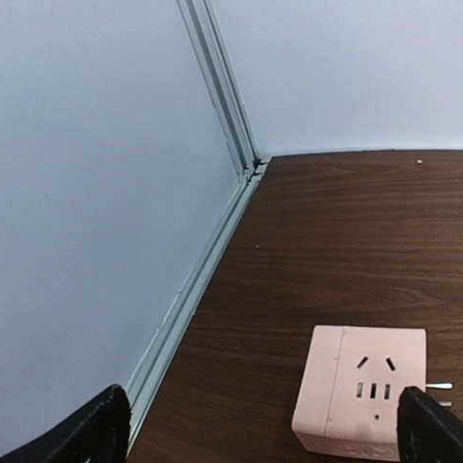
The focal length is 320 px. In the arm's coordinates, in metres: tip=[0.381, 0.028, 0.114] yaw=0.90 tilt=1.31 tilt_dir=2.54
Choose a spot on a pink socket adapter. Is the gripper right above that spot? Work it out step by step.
Pink socket adapter: at (360, 368)
Going straight down, the gripper lands: below the picture
Error right in the picture ≈ 0.036 m
Error up in the picture ≈ 0.032 m
Picture right, in the arm's axes = (cos(yaw), sin(yaw)) = (cos(0.90), sin(0.90)) = (0.622, 0.783)
Picture up, in the arm's axes = (-sin(yaw), cos(yaw)) = (-0.783, 0.622)
Move = error right × picture right + error up × picture up = 0.036 × (0.622, 0.783) + 0.032 × (-0.783, 0.622) = (-0.003, 0.048) m
Goal = tip + move = (0.381, 0.028) + (-0.003, 0.048) = (0.378, 0.076) m
Length of the move = √((-0.003)² + 0.048²) = 0.048 m
Lined up (within 0.02 m)? 0.048 ≥ 0.02, so no
